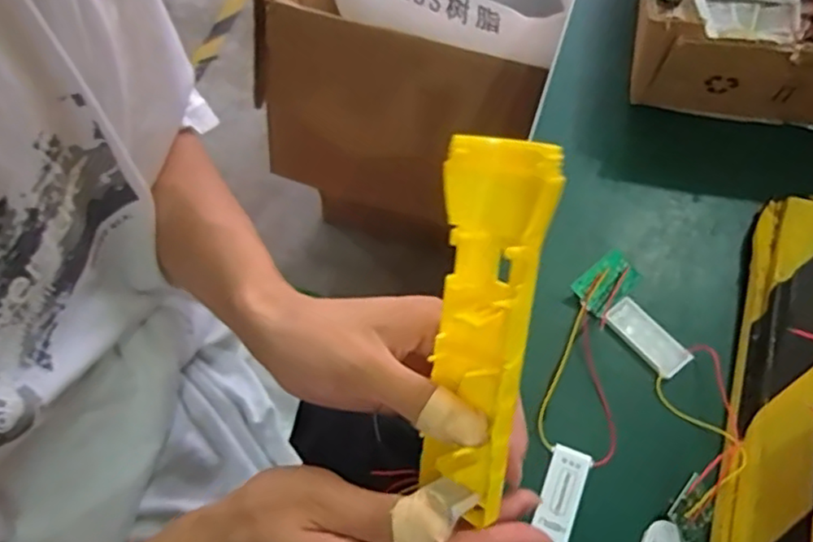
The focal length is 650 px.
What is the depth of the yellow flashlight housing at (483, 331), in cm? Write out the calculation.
Opposite edges: (544, 142), (469, 524)
Actual span: about 16.1 cm
Span in pixels = sqrt((544 - 469)^2 + (524 - 142)^2) = 389 px
Distance from the camera = focal length * actual span / span in pixels = 650 * 16.1 / 389 = 26.9 cm
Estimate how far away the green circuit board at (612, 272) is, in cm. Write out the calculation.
Opposite edges: (578, 300), (626, 259)
Actual span: about 3.8 cm
Span in pixels = sqrt((626 - 578)^2 + (300 - 259)^2) = 63 px
Distance from the camera = focal length * actual span / span in pixels = 650 * 3.8 / 63 = 39.2 cm
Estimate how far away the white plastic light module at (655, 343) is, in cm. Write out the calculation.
Opposite edges: (614, 304), (680, 370)
Actual span: about 5.5 cm
Span in pixels = sqrt((680 - 614)^2 + (370 - 304)^2) = 93 px
Distance from the camera = focal length * actual span / span in pixels = 650 * 5.5 / 93 = 38.4 cm
